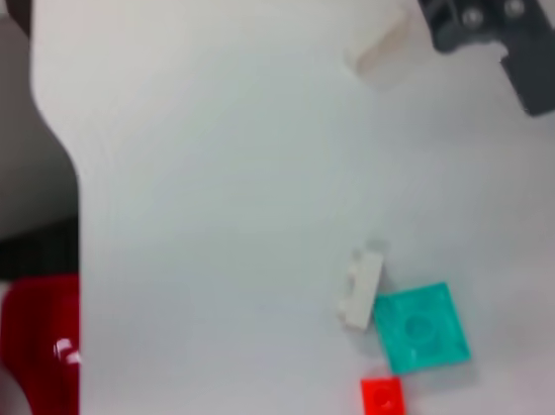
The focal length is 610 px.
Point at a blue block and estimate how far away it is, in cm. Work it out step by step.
Location: (418, 321)
Edge pixels: (380, 337), (458, 321)
Size in the image = sqrt((458 - 380)**2 + (337 - 321)**2) = 80 px
Physical size ~ 3.2 cm
Distance from the camera = focal length * physical size / size in the image = 610 * 3.2 / 80 = 24.4 cm
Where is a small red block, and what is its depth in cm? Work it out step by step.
Location: (383, 402)
Edge pixels: (363, 401), (403, 395)
Size in the image = sqrt((403 - 363)**2 + (401 - 395)**2) = 40 px
Physical size ~ 1.6 cm
Distance from the camera = focal length * physical size / size in the image = 610 * 1.6 / 40 = 24.4 cm
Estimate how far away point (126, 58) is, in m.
0.307
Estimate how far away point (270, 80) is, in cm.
29.5
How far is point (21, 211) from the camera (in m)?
0.928
